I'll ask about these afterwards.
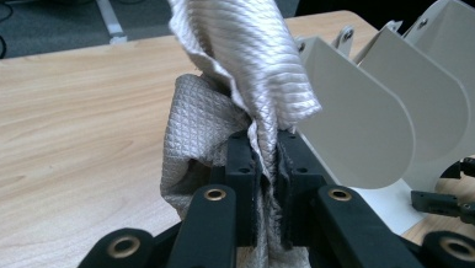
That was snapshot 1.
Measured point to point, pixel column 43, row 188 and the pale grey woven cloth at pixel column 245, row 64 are 23.8 centimeters apart.
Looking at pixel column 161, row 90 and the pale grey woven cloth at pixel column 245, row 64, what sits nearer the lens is the pale grey woven cloth at pixel column 245, row 64.
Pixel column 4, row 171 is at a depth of 23.8 centimeters.
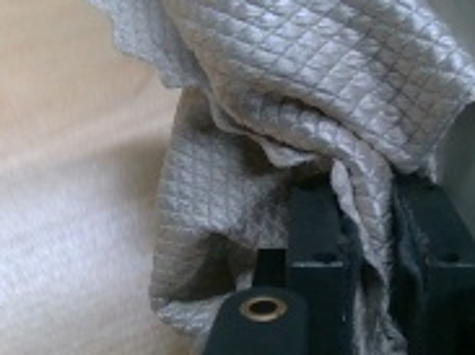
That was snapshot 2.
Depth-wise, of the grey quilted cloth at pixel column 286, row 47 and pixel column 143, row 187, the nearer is the grey quilted cloth at pixel column 286, row 47.
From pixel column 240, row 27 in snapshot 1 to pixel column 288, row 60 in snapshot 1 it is 2.0 centimeters.
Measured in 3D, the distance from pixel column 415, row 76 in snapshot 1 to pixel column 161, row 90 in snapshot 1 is 26.7 centimeters.
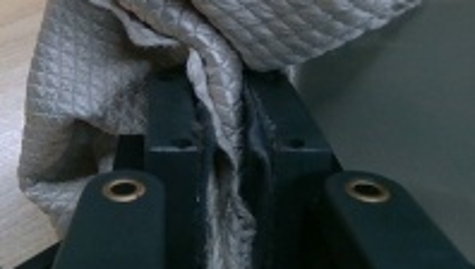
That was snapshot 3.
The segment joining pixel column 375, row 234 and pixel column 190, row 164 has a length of 2.7 centimeters.
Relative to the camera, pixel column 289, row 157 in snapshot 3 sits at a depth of 7.9 centimeters.
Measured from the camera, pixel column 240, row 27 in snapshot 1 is 9.3 centimeters away.
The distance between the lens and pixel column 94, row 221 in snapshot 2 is 14.4 centimeters.
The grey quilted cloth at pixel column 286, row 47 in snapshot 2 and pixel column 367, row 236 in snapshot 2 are 3.4 centimeters apart.
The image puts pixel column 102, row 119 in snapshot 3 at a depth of 10.1 centimeters.
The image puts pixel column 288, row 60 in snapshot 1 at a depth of 9.5 centimeters.
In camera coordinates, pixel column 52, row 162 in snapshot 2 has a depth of 15.0 centimeters.
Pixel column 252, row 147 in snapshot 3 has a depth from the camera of 8.9 centimeters.
